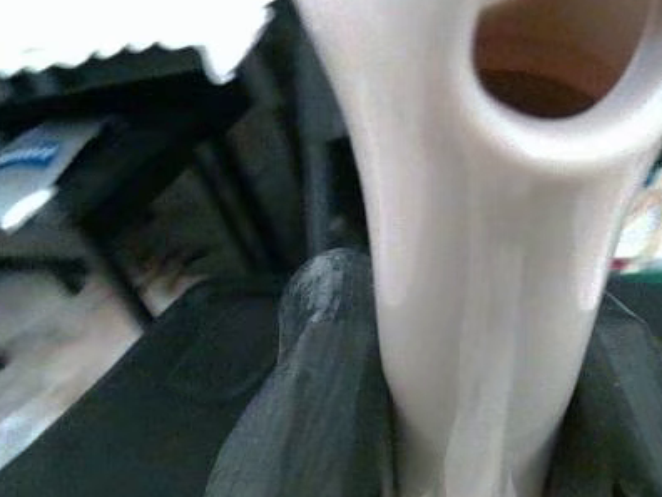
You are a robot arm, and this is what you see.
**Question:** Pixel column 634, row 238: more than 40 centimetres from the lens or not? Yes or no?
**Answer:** Yes.

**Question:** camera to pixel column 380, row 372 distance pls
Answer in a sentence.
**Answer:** The depth of pixel column 380, row 372 is 7.0 centimetres.

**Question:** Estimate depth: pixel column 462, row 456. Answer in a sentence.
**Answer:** The estimated depth of pixel column 462, row 456 from the camera is 7.1 centimetres.

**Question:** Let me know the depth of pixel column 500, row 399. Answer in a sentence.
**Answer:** From the viewpoint of this photo, pixel column 500, row 399 is 6.4 centimetres away.

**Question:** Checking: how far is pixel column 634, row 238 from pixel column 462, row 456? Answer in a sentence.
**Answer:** distance from pixel column 634, row 238 to pixel column 462, row 456 is roughly 88.5 centimetres

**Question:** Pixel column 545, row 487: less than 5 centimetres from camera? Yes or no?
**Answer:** No.

